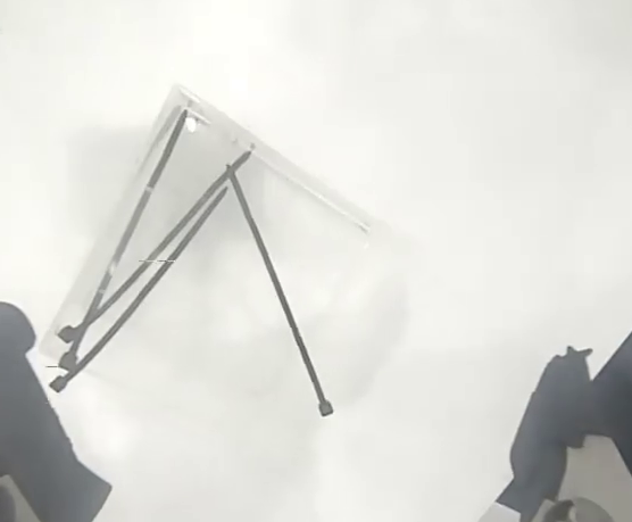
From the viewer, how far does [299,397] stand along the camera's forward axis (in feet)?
0.713

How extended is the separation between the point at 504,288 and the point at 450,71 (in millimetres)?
90

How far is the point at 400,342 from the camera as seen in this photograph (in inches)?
8.73

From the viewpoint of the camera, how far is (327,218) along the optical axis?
205mm

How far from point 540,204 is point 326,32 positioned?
0.109m

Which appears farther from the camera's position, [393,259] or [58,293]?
[393,259]

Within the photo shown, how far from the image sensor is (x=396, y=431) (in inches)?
9.07

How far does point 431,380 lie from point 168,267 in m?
0.126

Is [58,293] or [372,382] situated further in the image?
[372,382]

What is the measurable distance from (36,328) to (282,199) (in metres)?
0.107

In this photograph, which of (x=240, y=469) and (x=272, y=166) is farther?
(x=240, y=469)

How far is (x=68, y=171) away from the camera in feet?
0.600

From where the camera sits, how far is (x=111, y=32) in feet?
0.587

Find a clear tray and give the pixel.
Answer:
[306, 183]

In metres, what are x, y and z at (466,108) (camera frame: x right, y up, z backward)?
(0.056, 0.054, -0.207)

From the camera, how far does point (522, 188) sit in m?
0.218

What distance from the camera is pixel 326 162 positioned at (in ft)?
0.657

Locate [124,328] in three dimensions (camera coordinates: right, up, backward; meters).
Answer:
(-0.077, -0.029, -0.196)
